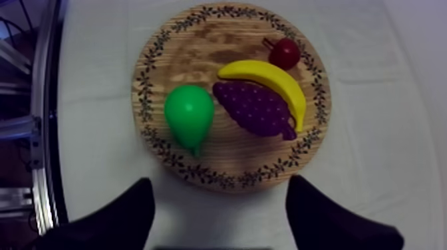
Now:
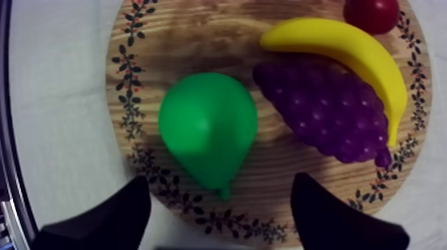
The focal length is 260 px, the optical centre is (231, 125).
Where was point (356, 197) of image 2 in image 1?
[279, 162]
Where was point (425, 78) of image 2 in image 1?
[325, 92]
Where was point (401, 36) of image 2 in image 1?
[307, 69]
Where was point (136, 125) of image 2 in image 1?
[148, 114]
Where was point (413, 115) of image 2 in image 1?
[316, 114]
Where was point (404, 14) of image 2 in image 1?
[309, 55]
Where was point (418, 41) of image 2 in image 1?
[319, 71]
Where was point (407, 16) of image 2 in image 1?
[312, 56]
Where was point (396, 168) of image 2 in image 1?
[306, 146]
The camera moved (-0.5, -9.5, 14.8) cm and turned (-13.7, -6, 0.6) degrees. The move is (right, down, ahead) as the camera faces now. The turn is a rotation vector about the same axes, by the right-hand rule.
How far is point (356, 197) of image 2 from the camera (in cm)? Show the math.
In image 1: (279, 162)
Lens distortion: too large to triangulate
Depth ~ 19.9 cm
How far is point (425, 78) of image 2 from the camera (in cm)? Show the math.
In image 1: (325, 92)
Lens distortion: too large to triangulate
Depth ~ 19.7 cm
